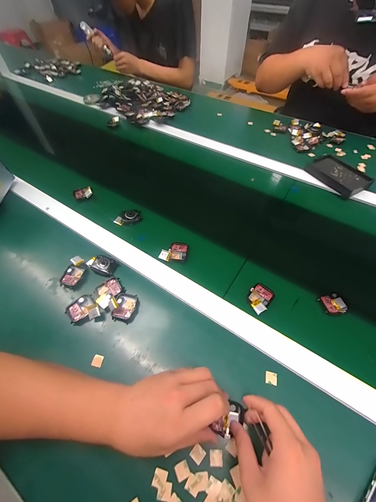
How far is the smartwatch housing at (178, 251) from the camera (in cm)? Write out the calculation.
Opposite edges: (168, 250), (188, 249)
True span ≈ 3.9 cm
Span in pixels = √((188 - 168)² + (250 - 249)²) = 20 px
Focal length ≈ 220 px
Distance = focal length · true span / span in pixels = 220 · 3.9 / 20 = 42.9 cm
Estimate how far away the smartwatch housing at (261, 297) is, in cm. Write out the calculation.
Opposite edges: (269, 288), (255, 312)
True span ≈ 4.8 cm
Span in pixels = √((269 - 255)² + (312 - 288)²) = 28 px
Distance = focal length · true span / span in pixels = 220 · 4.8 / 28 = 37.7 cm
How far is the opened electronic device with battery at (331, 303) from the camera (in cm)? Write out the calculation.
Opposite edges: (326, 295), (341, 314)
True span ≈ 4.2 cm
Span in pixels = √((341 - 326)² + (314 - 295)²) = 24 px
Distance = focal length · true span / span in pixels = 220 · 4.2 / 24 = 38.5 cm
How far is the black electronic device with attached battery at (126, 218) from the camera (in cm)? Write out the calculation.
Opposite edges: (113, 220), (142, 216)
True span ≈ 6.4 cm
Span in pixels = √((142 - 113)² + (220 - 216)²) = 29 px
Distance = focal length · true span / span in pixels = 220 · 6.4 / 29 = 48.6 cm
